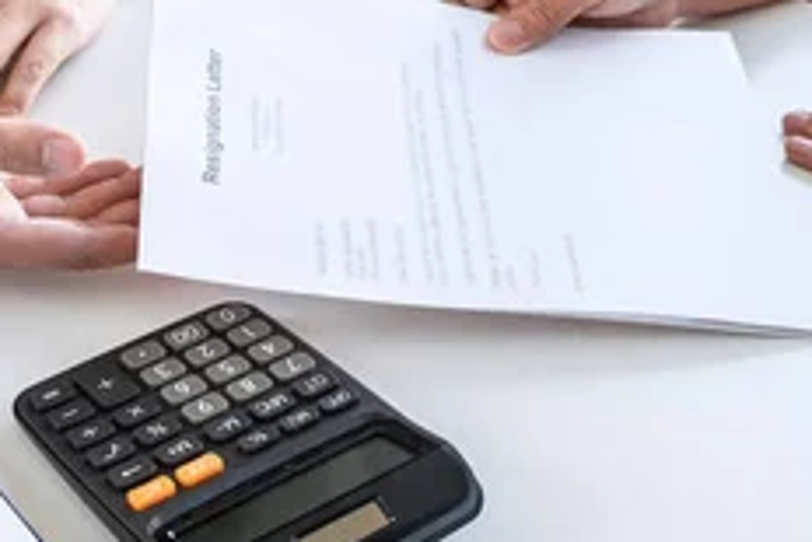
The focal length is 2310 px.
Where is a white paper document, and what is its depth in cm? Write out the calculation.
Location: (463, 159)
Endpoints: (155, 103), (799, 222)
Size in the image = √((799 - 155)² + (222 - 103)²) = 655 px
Real size ≈ 26.8 cm
Distance = focal length · real size / size in the image = 2310 · 26.8 / 655 = 94.5 cm
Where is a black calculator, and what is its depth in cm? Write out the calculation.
Location: (246, 466)
Endpoints: (22, 396), (467, 522)
Size in the image = √((467 - 22)² + (522 - 396)²) = 462 px
Real size ≈ 16.0 cm
Distance = focal length · real size / size in the image = 2310 · 16.0 / 462 = 80.0 cm
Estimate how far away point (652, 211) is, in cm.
93.3
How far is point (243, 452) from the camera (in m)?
0.81
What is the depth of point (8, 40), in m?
1.03
